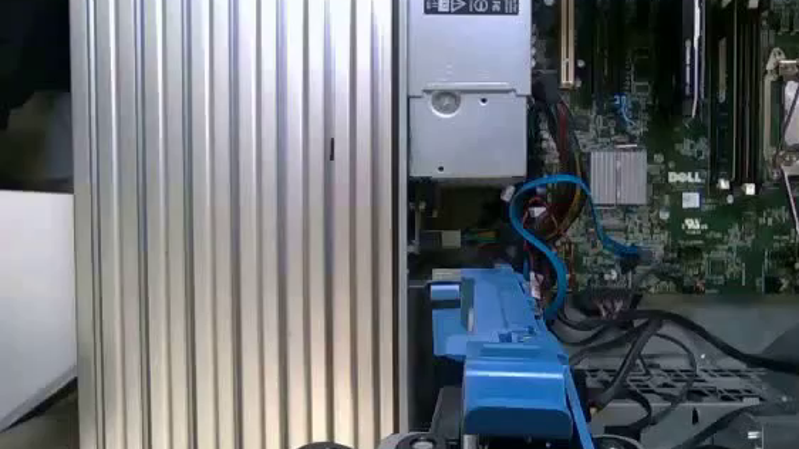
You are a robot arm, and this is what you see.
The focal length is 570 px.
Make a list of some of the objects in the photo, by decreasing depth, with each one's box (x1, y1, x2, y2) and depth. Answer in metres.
1. black cable: [569, 325, 644, 367], 0.451 m
2. blue cable: [509, 173, 640, 320], 0.443 m
3. black cable: [557, 311, 610, 332], 0.443 m
4. blue cable: [613, 94, 633, 128], 0.438 m
5. black cable: [610, 388, 654, 435], 0.380 m

